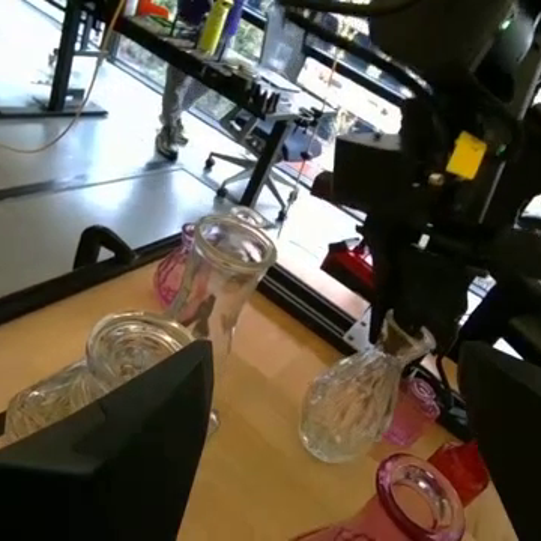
From the wrist cam's point of view, where is the pink vase located at x=414, y=508 relative to the gripper's aim, horizontally and vertically? (Unit: centimeters) Tell me briefly.
=> 3.3 cm right and 8.0 cm down, roughly.
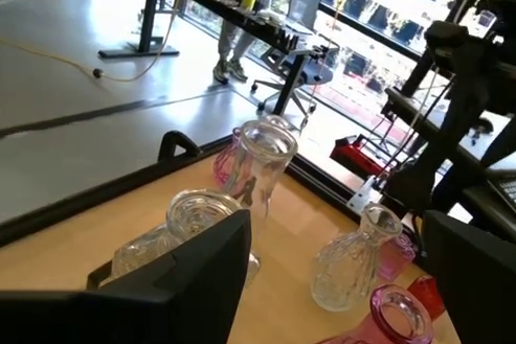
From the wrist cam's point of view, where is the vase located at x=396, y=327 relative to the gripper's aim, horizontally and vertically? (Unit: centimeters) Tell me briefly.
=> 3.6 cm right and 7.9 cm down, roughly.
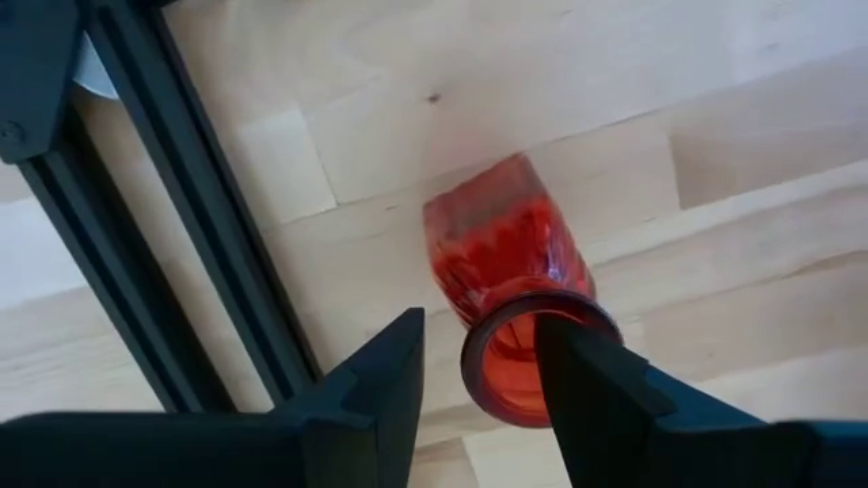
From the wrist cam's point of view, where is the red vase relative to the gripper's aim, horizontally and vertically? (Unit: centimeters) Tell me briefly.
=> 1.0 cm right and 0.8 cm up, roughly.
